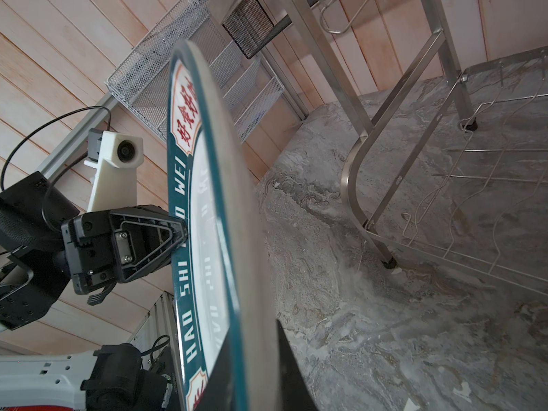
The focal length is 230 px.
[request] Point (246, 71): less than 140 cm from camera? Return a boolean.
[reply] true
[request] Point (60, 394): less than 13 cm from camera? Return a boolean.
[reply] false
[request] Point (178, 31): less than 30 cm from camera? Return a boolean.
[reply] false
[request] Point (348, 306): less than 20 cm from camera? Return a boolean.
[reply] false
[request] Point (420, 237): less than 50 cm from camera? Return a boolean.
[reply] true
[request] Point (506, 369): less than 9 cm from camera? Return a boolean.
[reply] false
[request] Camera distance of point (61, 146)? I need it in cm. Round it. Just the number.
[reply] 50
